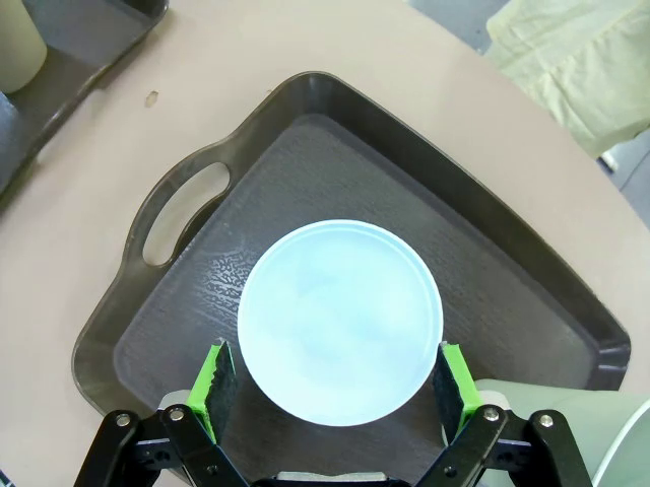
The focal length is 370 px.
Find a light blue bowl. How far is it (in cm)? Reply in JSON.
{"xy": [339, 320], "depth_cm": 19.4}
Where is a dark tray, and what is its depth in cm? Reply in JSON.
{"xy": [319, 154], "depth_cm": 26.0}
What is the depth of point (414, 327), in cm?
19.5
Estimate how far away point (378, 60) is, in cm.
28.4
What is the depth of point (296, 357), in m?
0.188
